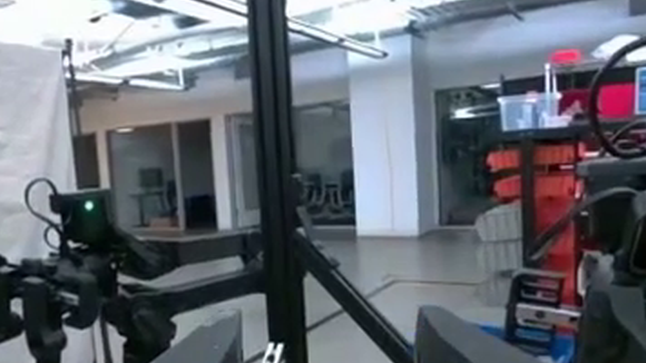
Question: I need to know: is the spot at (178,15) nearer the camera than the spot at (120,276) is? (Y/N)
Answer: N

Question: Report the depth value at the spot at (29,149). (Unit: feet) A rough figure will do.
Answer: I'd say 8 feet.

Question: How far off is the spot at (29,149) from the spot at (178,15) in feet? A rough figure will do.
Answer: roughly 8 feet

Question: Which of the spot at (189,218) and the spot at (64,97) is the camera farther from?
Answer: The spot at (189,218) is farther.

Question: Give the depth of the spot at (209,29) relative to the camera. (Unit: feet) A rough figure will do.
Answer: Roughly 15 feet.

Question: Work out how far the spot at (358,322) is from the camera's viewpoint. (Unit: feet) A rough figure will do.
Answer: 2 feet, roughly.

